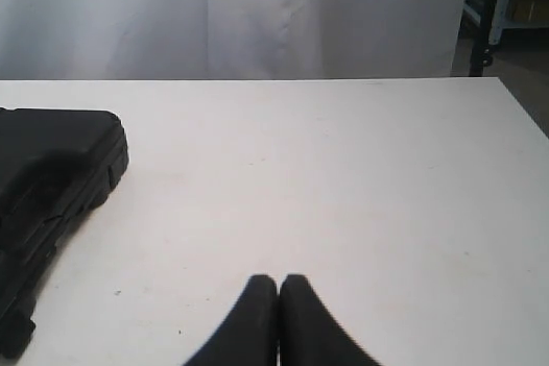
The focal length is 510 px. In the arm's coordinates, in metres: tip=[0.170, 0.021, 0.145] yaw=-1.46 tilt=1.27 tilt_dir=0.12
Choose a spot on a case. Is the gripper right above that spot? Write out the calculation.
Case: at (10, 220)
Where the gripper would land: below the picture
Error right in the picture ≈ -0.187 m
Error up in the picture ≈ 0.212 m
Picture right, in the arm's axes = (cos(yaw), sin(yaw)) = (cos(-1.46), sin(-1.46)) = (0.111, -0.994)
Picture up, in the arm's axes = (-sin(yaw), cos(yaw)) = (0.994, 0.111)
Move = error right × picture right + error up × picture up = -0.187 × (0.111, -0.994) + 0.212 × (0.994, 0.111) = (0.190, 0.209) m
New position = tip + move = (0.170, 0.021) + (0.190, 0.209) = (0.360, 0.230) m
Distance to move = √(0.190² + 0.209²) = 0.282 m
Lined up (within 0.02 m)? 0.282 ≥ 0.02, so no
